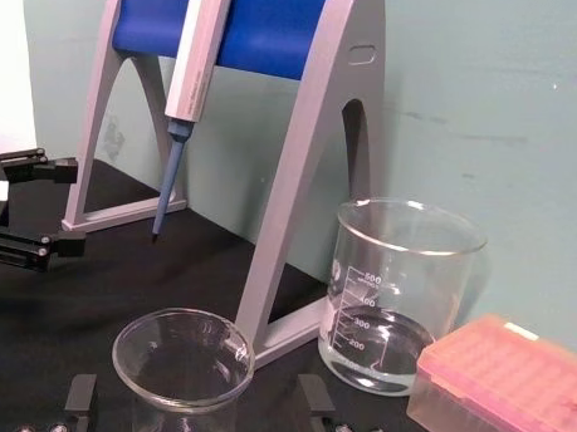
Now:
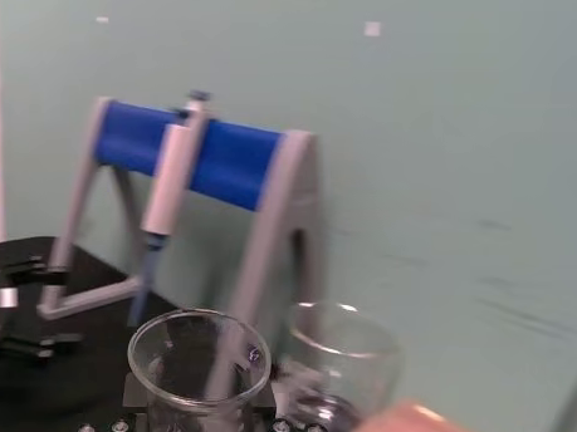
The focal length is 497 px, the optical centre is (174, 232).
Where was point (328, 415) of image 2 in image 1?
[387, 334]
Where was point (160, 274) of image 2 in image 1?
[193, 185]
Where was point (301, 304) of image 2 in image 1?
[355, 203]
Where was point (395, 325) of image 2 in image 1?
[478, 226]
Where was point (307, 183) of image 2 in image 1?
[368, 38]
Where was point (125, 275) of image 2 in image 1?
[157, 192]
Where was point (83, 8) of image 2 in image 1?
out of view
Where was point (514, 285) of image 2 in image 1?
out of view
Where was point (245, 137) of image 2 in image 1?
out of view
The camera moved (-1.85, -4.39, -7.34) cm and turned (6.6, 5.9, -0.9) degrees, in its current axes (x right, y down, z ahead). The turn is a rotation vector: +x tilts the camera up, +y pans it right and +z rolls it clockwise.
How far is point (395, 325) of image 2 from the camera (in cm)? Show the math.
In image 1: (478, 226)
Lens distortion: small
With the camera's turn undone = (478, 226) rotated by (-6.6, -5.9, 0.9) degrees = (413, 286)
Disparity in y = 286 - 325 = -39 px
Pixels from centre = 286 - 232 = 54 px
Depth = (focal length × move down - pixels from centre × move ahead) / disparity = (497 × (-4.39) - 54 × (-7.34)) / (-39) = (-2181.83 - (-396.36)) / (-39) = -1785.47 / (-39) = 45.8 cm
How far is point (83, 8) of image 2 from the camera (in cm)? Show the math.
In image 1: out of view, so can't triangulate
Depth by eye ≈ 75.6 cm
